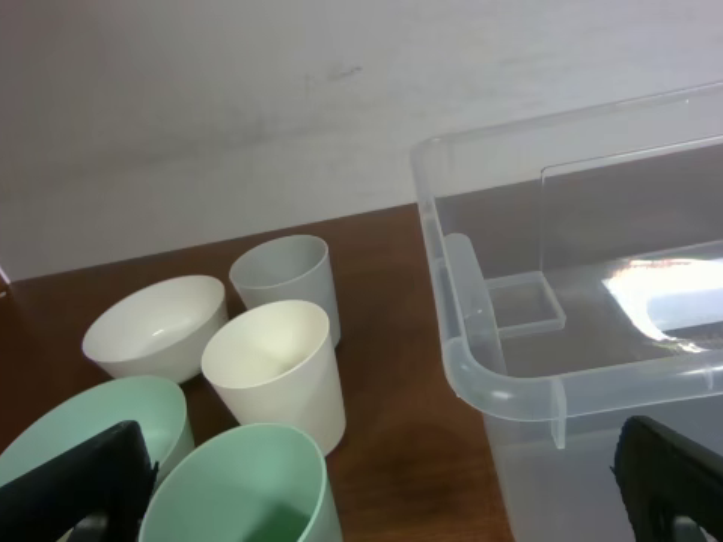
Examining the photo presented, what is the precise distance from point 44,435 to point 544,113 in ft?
1.874

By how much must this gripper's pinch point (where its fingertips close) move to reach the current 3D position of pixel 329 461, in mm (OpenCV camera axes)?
(-25, 88, 219)

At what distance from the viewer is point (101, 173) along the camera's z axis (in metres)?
0.649

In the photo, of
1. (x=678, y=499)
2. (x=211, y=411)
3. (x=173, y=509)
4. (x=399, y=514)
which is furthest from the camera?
(x=211, y=411)

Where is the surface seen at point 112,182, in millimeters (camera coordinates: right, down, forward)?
(-324, -115, 654)

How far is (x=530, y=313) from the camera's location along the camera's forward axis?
1.241ft

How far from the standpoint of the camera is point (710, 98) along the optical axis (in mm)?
340

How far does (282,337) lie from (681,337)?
26.9cm

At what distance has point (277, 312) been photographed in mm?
324

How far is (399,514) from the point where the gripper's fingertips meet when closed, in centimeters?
20.4

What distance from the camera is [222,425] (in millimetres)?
367

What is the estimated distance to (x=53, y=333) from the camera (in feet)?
1.858

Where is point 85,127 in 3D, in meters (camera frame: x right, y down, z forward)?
(-0.341, -0.178, 0.621)

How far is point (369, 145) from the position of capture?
0.604 meters

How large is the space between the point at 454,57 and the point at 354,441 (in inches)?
17.07

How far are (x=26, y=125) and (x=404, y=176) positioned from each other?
474 mm

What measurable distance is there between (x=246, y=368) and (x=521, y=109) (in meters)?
0.445

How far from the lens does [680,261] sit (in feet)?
1.265

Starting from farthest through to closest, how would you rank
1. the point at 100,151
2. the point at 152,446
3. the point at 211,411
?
1. the point at 100,151
2. the point at 211,411
3. the point at 152,446

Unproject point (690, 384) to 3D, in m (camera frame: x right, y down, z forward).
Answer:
(0.095, 0.033, 0.135)

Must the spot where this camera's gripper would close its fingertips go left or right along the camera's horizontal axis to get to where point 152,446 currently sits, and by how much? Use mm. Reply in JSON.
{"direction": "left", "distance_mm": 151}

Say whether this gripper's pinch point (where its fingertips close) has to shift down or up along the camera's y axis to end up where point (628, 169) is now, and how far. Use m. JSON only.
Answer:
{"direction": "up", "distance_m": 0.113}

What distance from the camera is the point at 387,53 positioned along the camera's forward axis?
55.1 cm

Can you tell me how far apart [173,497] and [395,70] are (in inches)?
19.31

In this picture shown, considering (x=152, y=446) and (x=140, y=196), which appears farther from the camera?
(x=140, y=196)

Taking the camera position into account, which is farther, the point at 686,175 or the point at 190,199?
the point at 190,199

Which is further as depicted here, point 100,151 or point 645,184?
point 100,151
